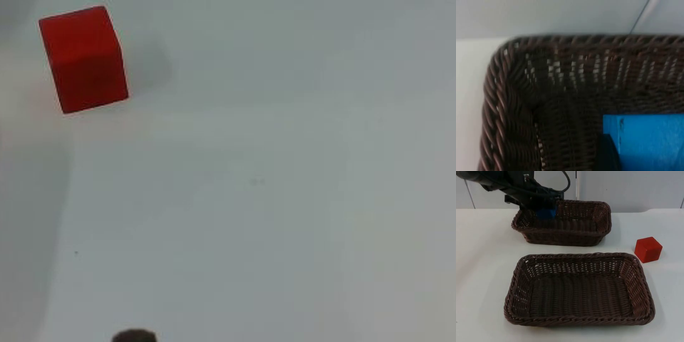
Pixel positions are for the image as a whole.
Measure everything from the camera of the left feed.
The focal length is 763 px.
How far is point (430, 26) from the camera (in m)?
0.58
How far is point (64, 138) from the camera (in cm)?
53.0
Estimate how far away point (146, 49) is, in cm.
58.6
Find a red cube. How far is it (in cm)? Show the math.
Pixel: (83, 58)
Endpoints: (73, 11), (97, 105)
Apparent size = √((97 − 73)² + (105 − 11)²) = 97 px
Real size ≈ 6.7 cm
Depth = focal length × real size / apparent size = 763 × 6.7 / 97 = 52.7 cm
